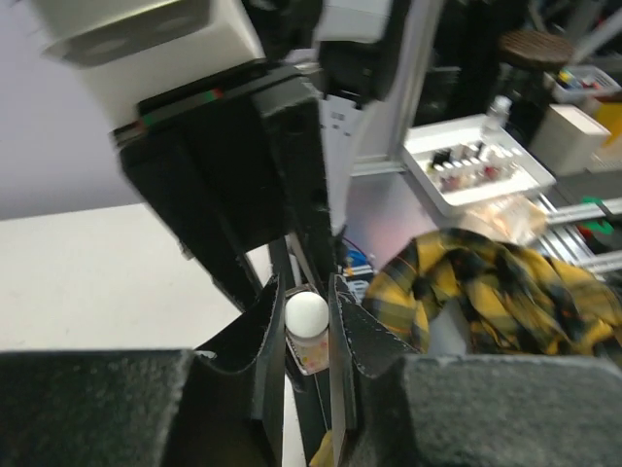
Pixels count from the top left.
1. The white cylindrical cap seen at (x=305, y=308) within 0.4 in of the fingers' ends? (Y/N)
N
